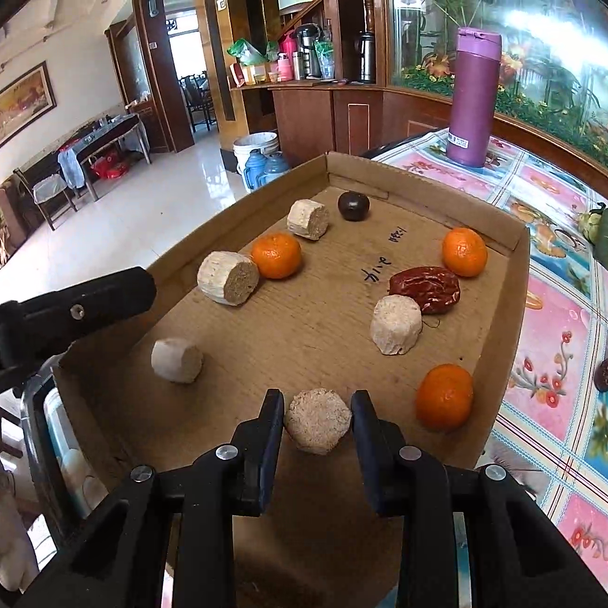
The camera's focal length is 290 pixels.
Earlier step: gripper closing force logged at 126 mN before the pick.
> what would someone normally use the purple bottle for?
It's for carrying and keeping drinks.
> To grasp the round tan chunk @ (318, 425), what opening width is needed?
approximately 0.026 m
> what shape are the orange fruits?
round, slightly flattened
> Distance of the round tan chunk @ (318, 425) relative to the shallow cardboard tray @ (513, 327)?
approximately 0.114 m
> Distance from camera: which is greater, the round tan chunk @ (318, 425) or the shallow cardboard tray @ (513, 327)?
the shallow cardboard tray
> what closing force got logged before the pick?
126 mN
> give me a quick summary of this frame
A black gripper is over a cardboard tray of orange fruits, pale chunks and a couple of dark items, set on a patterned tablecloth in a room with a fish tank.
